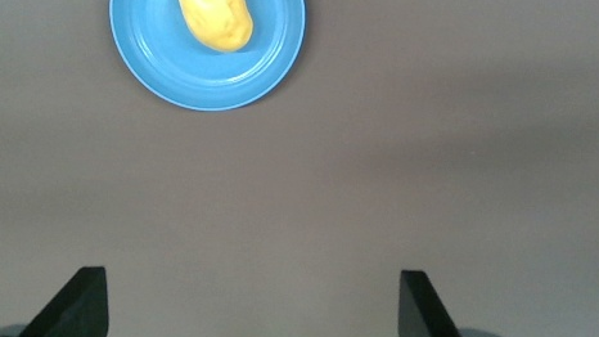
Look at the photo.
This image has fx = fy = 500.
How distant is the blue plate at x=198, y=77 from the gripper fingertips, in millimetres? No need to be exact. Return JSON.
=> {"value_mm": 392}
